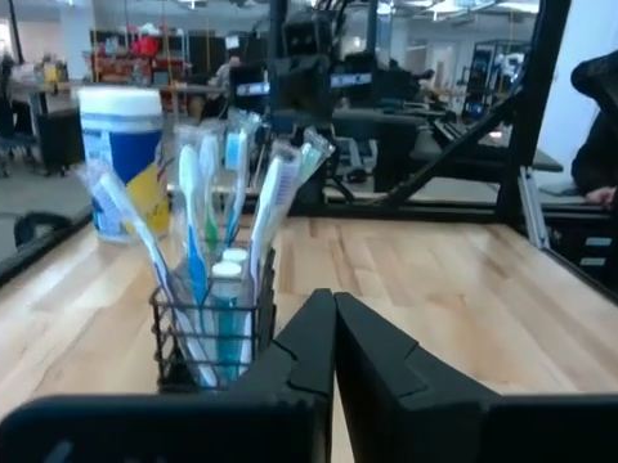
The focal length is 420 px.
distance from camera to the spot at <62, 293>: 50.7 cm.
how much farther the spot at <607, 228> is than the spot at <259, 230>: 59.5 cm.
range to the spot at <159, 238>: 69.7 cm.
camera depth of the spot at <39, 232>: 66.3 cm.
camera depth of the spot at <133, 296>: 51.2 cm.
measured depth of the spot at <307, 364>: 6.7 cm.
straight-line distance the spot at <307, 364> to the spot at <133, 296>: 50.0 cm.
